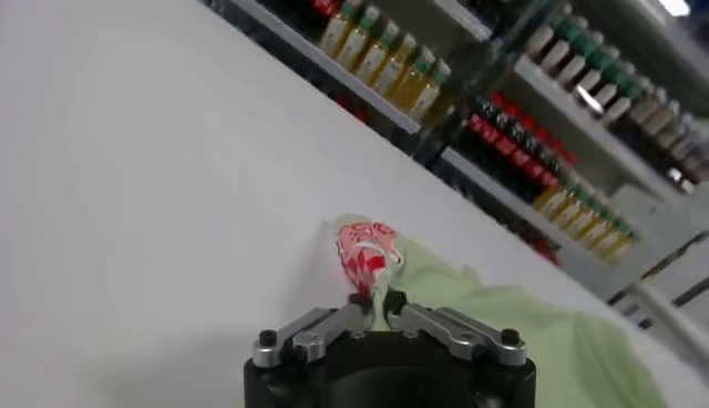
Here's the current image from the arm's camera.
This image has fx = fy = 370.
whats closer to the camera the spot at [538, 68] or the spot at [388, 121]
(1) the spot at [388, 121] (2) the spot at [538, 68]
(2)

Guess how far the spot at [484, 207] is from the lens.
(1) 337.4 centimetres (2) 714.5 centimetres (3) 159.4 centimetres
(3)

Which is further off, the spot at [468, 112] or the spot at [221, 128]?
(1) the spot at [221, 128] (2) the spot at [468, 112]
(2)

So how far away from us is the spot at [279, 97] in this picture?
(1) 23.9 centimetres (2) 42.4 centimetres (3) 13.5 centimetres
(2)

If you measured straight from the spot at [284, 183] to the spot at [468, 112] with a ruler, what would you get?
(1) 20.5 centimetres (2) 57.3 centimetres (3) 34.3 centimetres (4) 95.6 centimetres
(4)

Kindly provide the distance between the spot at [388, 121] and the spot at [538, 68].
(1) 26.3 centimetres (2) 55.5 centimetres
(2)

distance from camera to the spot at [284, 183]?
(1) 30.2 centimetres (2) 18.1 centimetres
(1)

